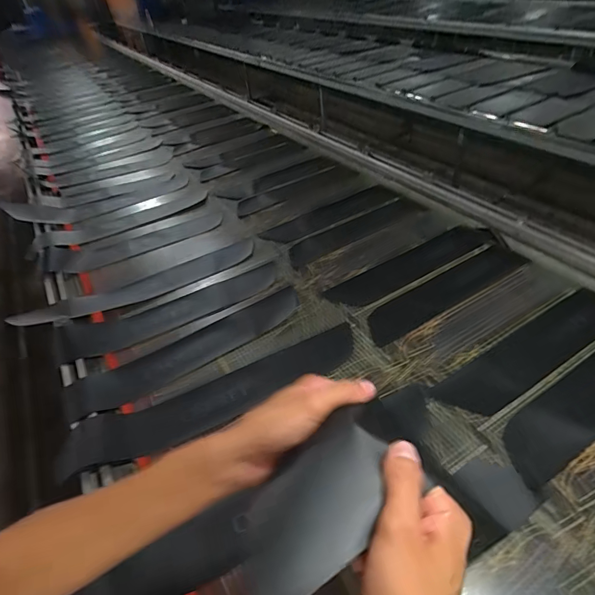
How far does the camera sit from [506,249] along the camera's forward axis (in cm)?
118.5

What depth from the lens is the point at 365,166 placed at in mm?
1702

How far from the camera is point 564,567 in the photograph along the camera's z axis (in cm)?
58.2

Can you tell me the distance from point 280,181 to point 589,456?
1366 millimetres

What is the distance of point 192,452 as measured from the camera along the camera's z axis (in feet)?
1.03

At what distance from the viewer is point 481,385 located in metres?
0.82

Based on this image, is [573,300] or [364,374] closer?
[364,374]

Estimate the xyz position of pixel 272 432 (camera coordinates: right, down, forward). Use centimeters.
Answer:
(-1.9, 10.1, 29.9)

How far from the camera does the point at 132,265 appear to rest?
125.5cm

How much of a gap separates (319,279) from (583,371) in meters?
0.65

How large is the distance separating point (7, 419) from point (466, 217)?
2091 millimetres

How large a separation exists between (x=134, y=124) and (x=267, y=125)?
2.496 feet

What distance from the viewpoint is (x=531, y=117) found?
87.64 inches

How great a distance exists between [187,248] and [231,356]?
516mm

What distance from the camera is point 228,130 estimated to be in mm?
2103

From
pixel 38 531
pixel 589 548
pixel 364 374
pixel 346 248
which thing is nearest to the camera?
pixel 38 531

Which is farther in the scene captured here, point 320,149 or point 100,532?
point 320,149

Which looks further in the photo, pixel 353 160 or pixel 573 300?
pixel 353 160

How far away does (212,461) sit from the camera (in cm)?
30.5

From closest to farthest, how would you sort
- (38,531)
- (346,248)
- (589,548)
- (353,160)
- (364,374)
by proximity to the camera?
1. (38,531)
2. (589,548)
3. (364,374)
4. (346,248)
5. (353,160)

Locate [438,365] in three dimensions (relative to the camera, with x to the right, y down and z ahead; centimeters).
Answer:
(31.1, 14.9, 87.8)

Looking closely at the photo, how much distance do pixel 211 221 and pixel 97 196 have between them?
55.2 cm

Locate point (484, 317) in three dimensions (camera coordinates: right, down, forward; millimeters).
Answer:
(460, 48, 982)
